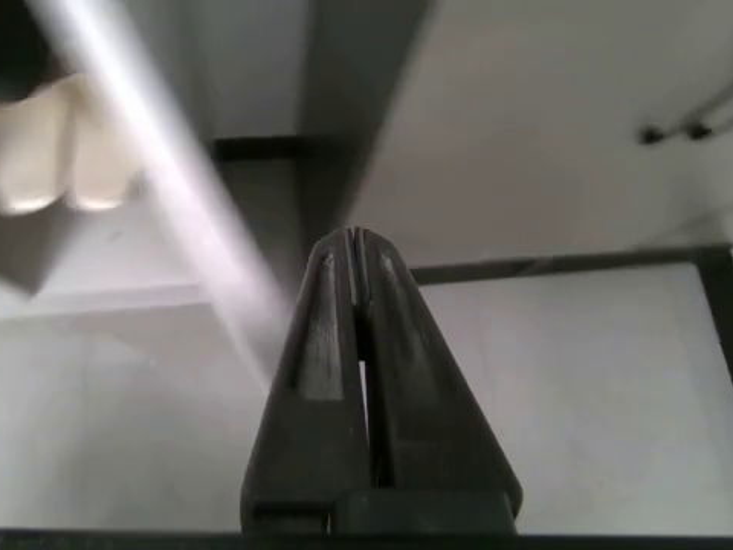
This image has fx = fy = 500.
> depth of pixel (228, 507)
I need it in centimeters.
75.0cm.
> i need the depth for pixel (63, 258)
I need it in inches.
It's roughly 27.4in from the lens.
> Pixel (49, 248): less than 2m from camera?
yes
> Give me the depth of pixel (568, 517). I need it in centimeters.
Roughly 87.1cm from the viewpoint.
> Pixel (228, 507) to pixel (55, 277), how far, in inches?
They're about 17.2in apart.
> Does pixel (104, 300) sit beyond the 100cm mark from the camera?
no
